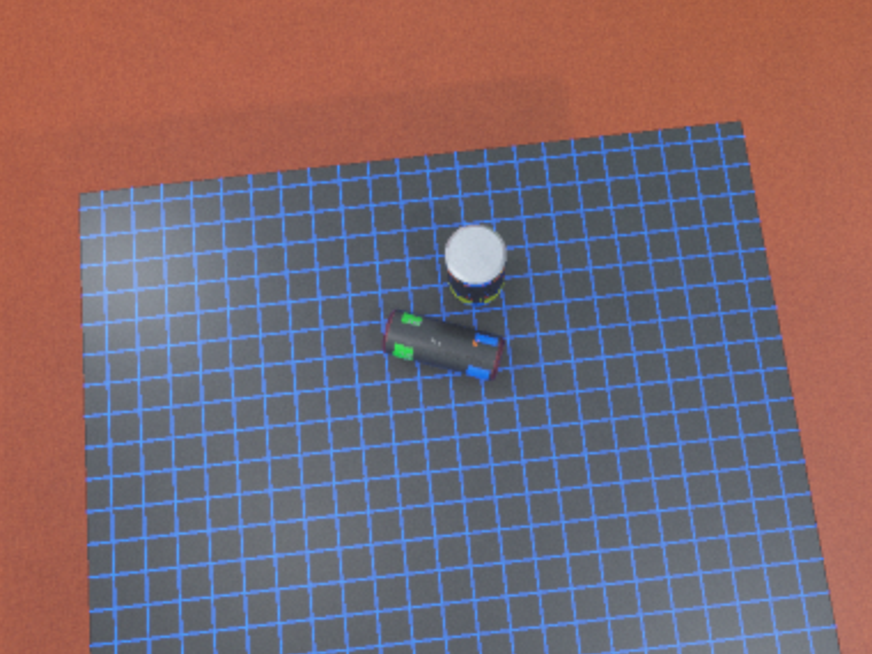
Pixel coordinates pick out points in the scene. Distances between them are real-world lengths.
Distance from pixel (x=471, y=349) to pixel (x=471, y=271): 3.9 in
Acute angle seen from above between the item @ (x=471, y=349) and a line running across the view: 15 degrees
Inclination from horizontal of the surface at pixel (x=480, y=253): 0 degrees
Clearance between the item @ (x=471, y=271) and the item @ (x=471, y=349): 1.2 in
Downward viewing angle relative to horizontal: 79 degrees
